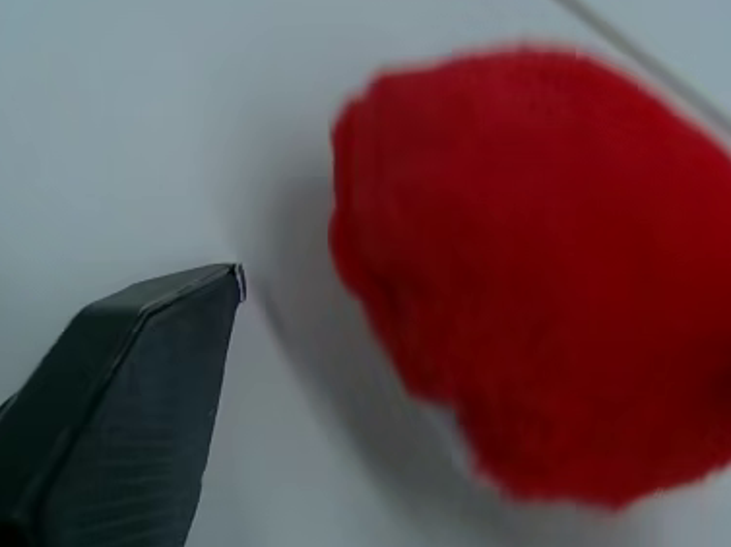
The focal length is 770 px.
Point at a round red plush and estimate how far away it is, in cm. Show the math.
Position in the image: (569, 272)
Opposite edges: (483, 50), (639, 497)
Size in the image = √((639 - 483)² + (497 - 50)²) = 473 px
Real size ≈ 5.7 cm
Distance from the camera = focal length · real size / size in the image = 770 · 5.7 / 473 = 9.3 cm
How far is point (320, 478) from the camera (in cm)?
10.4
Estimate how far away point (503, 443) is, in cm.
8.6
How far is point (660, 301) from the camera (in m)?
0.084
